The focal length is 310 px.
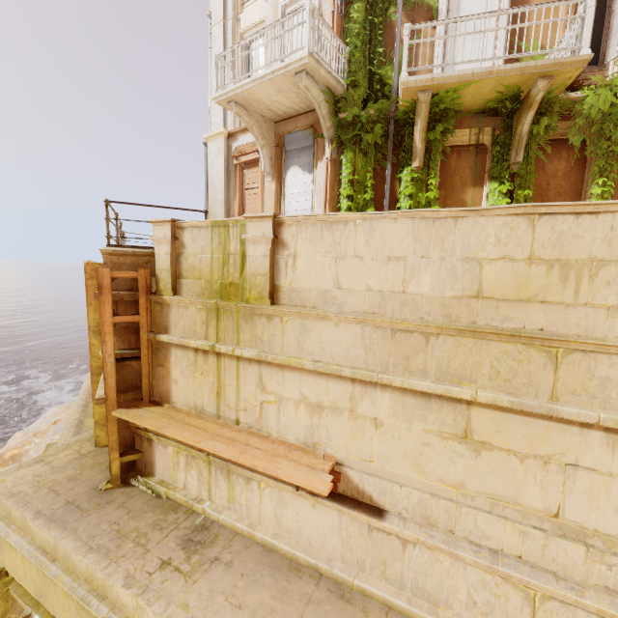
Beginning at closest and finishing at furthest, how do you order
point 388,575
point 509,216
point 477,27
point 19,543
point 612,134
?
point 509,216 → point 388,575 → point 19,543 → point 612,134 → point 477,27

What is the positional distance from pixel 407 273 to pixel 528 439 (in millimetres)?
2564

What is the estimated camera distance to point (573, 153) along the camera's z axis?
25.5 ft

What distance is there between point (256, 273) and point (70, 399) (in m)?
20.8

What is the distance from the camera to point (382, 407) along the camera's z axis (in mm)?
4617

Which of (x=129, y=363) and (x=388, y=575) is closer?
(x=388, y=575)

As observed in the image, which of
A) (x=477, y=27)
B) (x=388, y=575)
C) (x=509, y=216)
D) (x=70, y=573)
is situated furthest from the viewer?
(x=477, y=27)

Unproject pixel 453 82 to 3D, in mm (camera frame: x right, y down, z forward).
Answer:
(3130, -4909, 6699)

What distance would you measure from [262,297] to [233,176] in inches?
331

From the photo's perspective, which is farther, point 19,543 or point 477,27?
point 477,27

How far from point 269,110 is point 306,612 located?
11771mm

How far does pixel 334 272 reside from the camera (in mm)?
4852

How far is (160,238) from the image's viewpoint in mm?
6230

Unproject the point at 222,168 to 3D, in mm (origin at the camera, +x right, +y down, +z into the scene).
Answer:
(-3289, -5346, 11758)

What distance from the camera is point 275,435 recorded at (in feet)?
18.2

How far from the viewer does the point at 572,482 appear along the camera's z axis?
12.1ft

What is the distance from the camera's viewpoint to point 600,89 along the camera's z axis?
7016mm

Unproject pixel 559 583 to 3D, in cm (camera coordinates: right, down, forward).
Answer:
(298, 326, 367)

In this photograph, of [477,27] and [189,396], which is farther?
[477,27]

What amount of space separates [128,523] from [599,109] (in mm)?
13300

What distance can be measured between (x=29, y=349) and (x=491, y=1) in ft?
132

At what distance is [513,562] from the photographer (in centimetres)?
391

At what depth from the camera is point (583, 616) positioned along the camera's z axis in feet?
11.8
